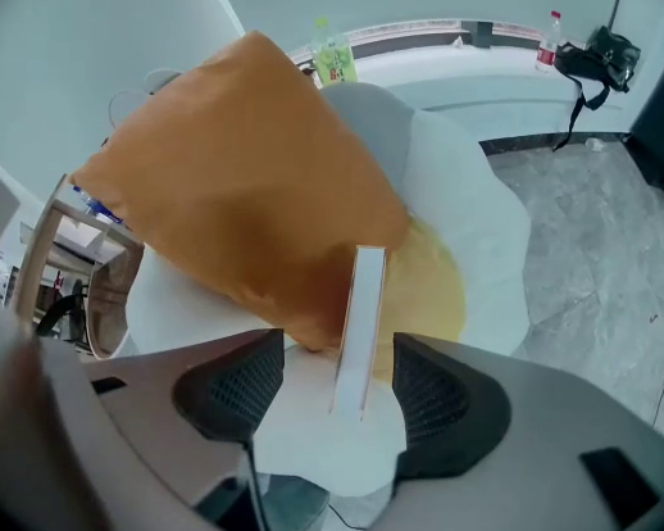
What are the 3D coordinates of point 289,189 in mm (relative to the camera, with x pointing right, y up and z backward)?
(-56, 98, -237)

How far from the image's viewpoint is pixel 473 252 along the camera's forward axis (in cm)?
36.2

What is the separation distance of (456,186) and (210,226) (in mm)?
471

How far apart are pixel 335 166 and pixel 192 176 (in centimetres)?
19.0

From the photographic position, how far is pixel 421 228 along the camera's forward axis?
0.41 m

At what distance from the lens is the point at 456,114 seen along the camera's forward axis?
17.91 inches

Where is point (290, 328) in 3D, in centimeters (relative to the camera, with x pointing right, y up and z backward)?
(-7.0, -10.9, -32.6)

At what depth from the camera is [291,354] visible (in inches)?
15.26

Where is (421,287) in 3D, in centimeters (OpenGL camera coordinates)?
(18.0, -4.8, -37.6)

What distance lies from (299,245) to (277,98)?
0.20 meters

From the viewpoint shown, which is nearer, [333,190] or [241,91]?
[241,91]

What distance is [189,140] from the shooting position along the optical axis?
161 millimetres

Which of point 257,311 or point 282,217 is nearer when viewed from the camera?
point 282,217

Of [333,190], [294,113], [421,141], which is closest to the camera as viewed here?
[294,113]

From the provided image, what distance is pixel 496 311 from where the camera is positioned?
0.34 m

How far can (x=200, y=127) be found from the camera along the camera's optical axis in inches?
6.34

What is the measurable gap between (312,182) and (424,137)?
0.33 metres

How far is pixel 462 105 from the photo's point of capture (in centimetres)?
42.3

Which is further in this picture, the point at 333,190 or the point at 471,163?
the point at 471,163

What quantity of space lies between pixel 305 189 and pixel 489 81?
67.8 centimetres

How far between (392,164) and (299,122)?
0.887 feet

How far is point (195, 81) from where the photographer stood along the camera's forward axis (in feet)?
0.45

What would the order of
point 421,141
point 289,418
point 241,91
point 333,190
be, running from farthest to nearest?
point 421,141, point 289,418, point 333,190, point 241,91
